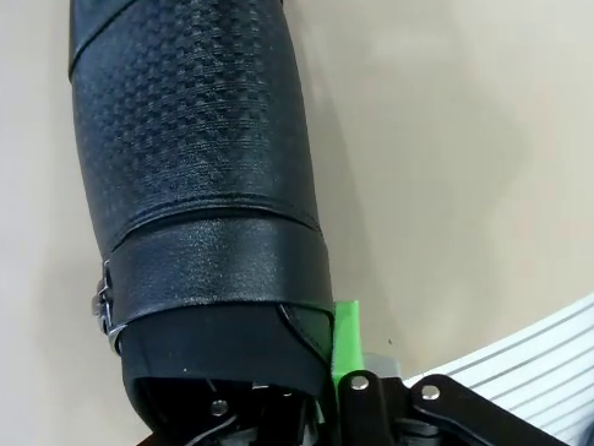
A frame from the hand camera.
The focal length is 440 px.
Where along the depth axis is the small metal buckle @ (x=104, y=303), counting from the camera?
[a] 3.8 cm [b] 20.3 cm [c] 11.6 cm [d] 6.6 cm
[c] 11.6 cm
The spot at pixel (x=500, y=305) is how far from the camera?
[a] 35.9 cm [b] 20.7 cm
[b] 20.7 cm
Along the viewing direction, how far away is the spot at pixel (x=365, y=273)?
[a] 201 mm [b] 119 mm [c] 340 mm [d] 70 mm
[a] 201 mm
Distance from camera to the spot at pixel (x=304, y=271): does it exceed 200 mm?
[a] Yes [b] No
[b] No
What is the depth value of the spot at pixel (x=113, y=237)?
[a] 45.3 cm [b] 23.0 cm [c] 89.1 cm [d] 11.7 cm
[d] 11.7 cm
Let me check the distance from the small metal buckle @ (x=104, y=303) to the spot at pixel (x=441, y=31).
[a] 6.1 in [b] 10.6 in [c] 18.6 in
[a] 6.1 in
